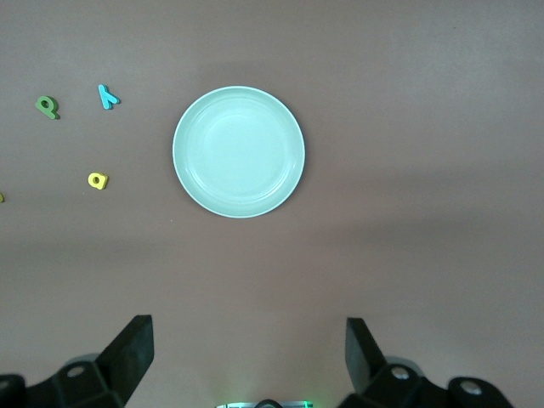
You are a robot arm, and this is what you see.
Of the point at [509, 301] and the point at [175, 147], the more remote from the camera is the point at [509, 301].
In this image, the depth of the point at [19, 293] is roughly 0.586 m.
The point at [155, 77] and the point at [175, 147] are 0.108 m apart.
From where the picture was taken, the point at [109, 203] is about 0.541 m away.
